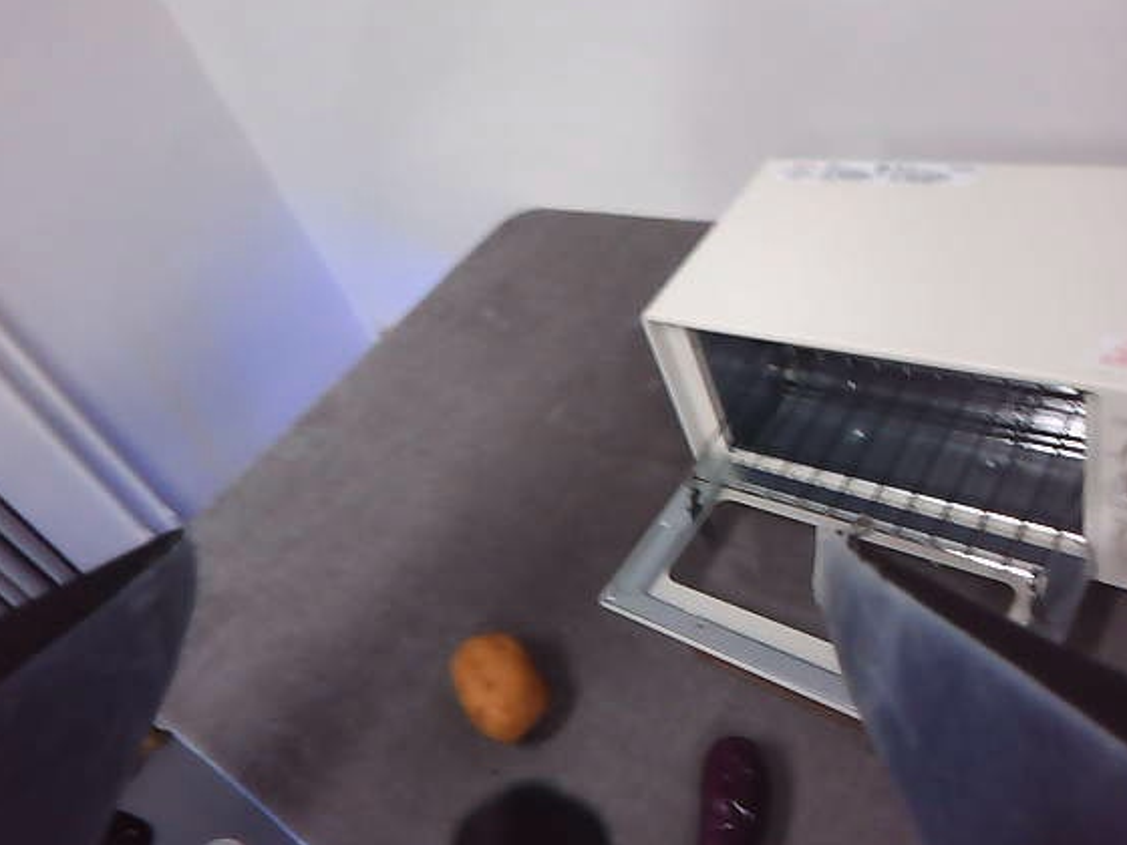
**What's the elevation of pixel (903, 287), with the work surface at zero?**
It's 20.3 cm up.

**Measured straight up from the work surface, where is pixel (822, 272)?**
Its height is 20.2 cm.

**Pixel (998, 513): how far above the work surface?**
It's 6.0 cm up.

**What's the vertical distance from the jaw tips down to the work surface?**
The tips are 50.7 cm up.

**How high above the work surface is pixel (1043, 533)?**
Its height is 5.9 cm.

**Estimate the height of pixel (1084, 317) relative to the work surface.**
Its height is 20.6 cm.

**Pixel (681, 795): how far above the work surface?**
It's 0.0 cm up.

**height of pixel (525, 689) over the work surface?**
It's 4.2 cm up.

